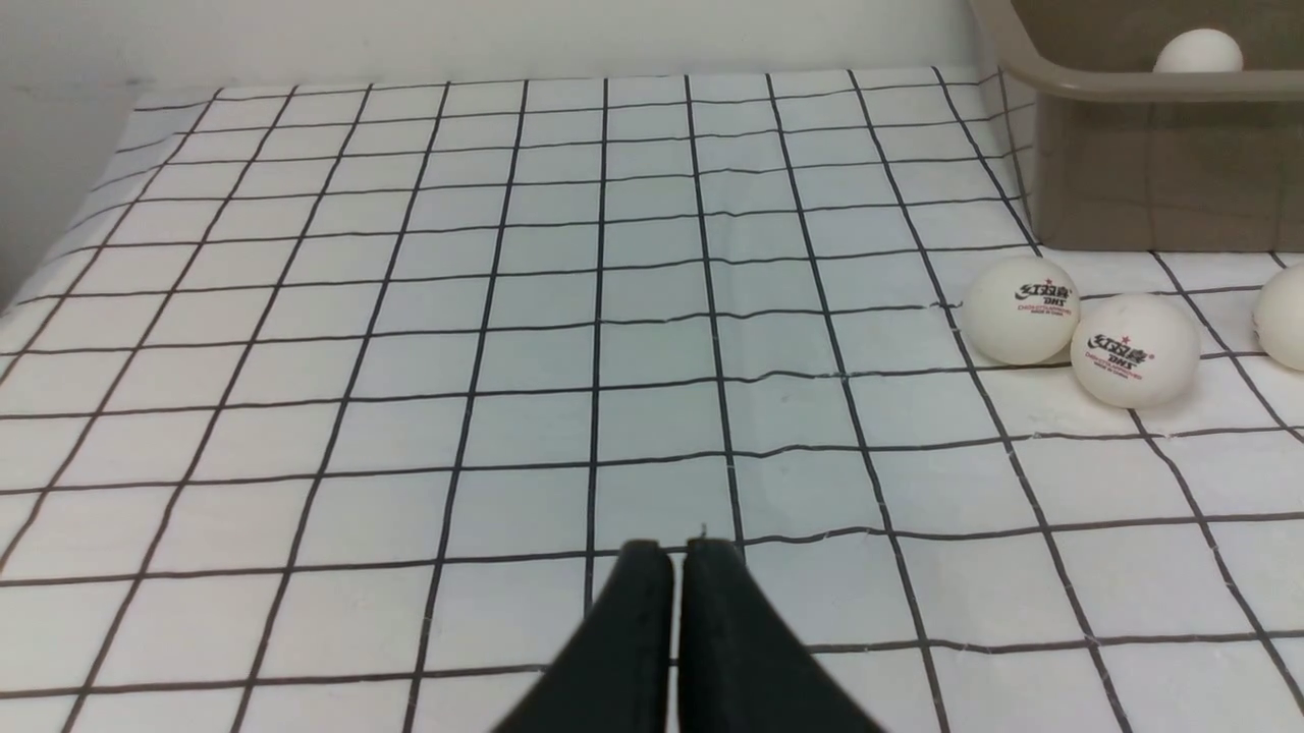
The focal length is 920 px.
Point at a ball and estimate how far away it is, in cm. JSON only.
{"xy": [1021, 301], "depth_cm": 32.2}
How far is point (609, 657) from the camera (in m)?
0.085
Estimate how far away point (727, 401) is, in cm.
33.5
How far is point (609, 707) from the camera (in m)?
0.077
